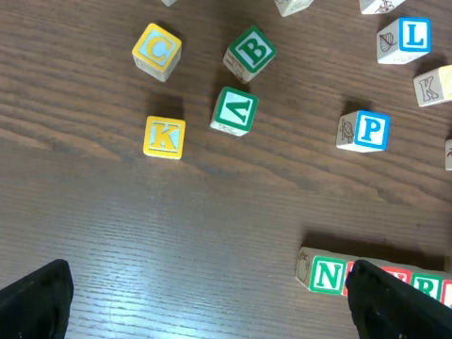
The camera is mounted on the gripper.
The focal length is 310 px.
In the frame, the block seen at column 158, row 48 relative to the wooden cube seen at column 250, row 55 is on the left.
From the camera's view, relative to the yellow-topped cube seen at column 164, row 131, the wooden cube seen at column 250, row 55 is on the right.
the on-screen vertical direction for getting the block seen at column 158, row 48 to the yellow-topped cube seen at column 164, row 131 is down
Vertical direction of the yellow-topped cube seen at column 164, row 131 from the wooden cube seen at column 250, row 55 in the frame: down
